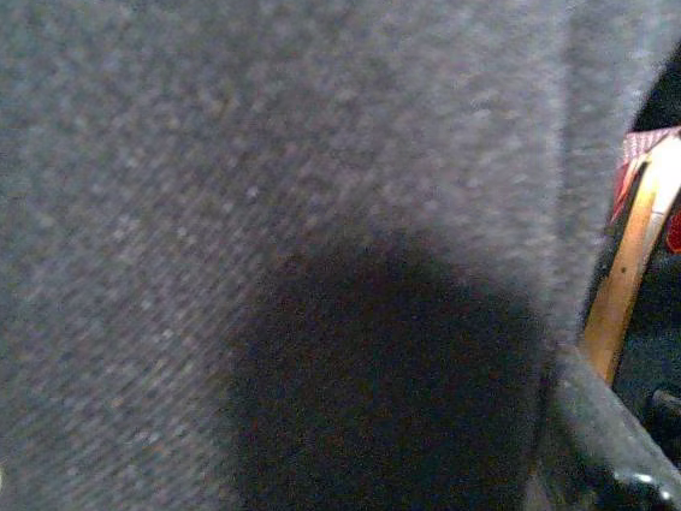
[request] In this photo, does point (x=613, y=443) lie less than 3 cm from the point the shot was taken from? (Y/N)
[reply] N
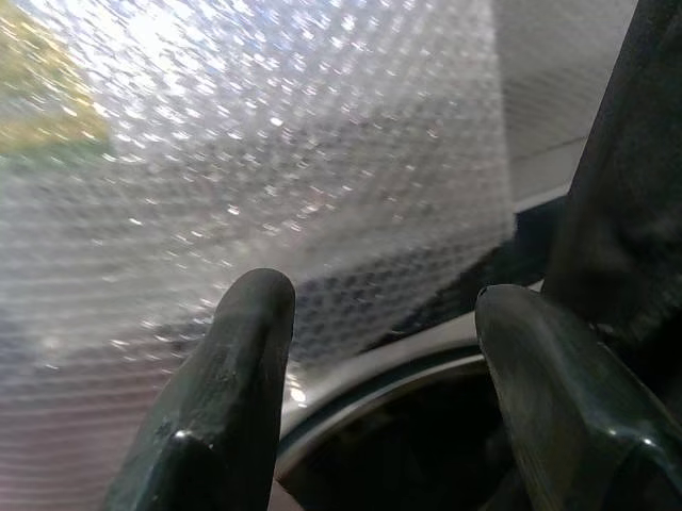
[request] In this photo, does point (x=160, y=365) lie less than 40 cm from the point the shot was taken from? (Y/N)
[reply] Y
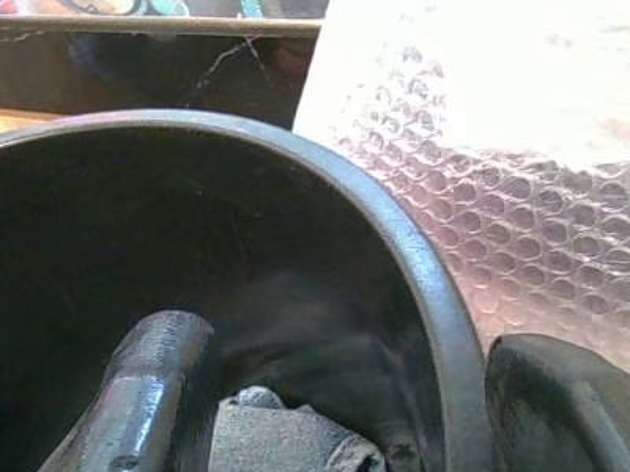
[request] In this photo, does point (x=145, y=197) lie less than 60 cm from the point the shot was taken from? (Y/N)
[reply] Y
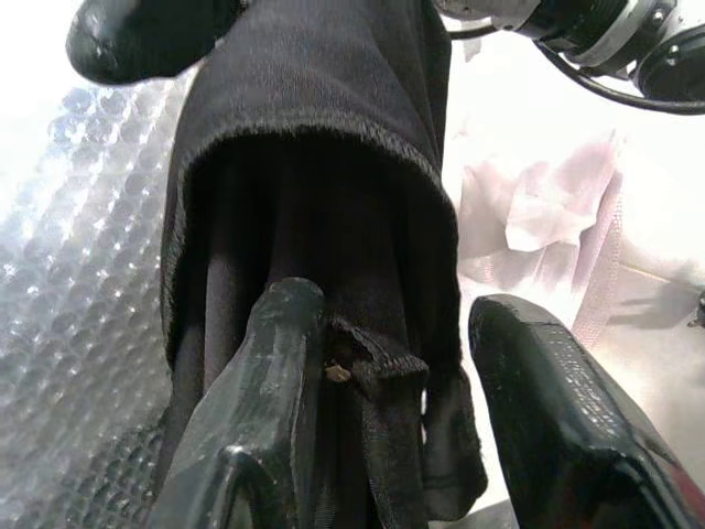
[request] In this photo, does point (x=358, y=230) lie less than 20 cm from the point the shot was taken from? (Y/N)
[reply] Y
